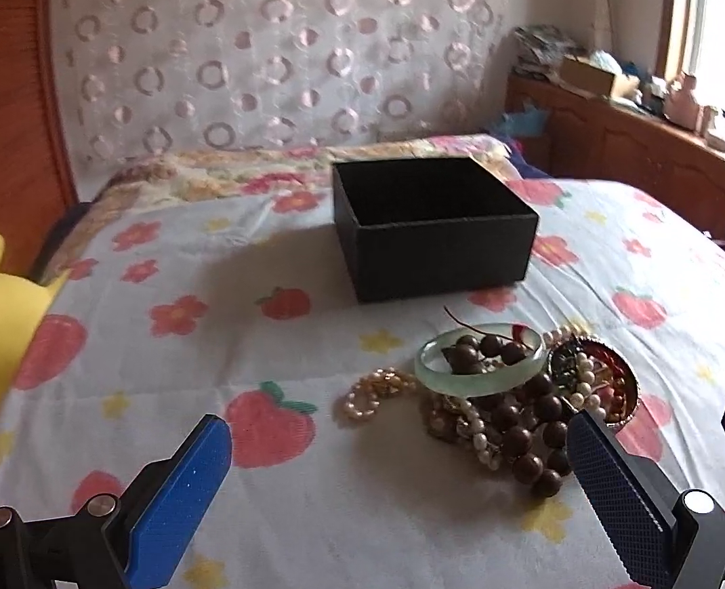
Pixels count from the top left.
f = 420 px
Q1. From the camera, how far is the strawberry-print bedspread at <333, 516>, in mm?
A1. Around 162mm.

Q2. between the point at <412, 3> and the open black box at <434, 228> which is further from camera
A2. The point at <412, 3>.

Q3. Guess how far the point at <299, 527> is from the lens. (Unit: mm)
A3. Around 158mm.

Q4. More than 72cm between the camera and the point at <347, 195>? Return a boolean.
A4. False

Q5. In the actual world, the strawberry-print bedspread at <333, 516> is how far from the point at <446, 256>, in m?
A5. Around 0.173m.

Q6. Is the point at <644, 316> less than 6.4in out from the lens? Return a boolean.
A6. False

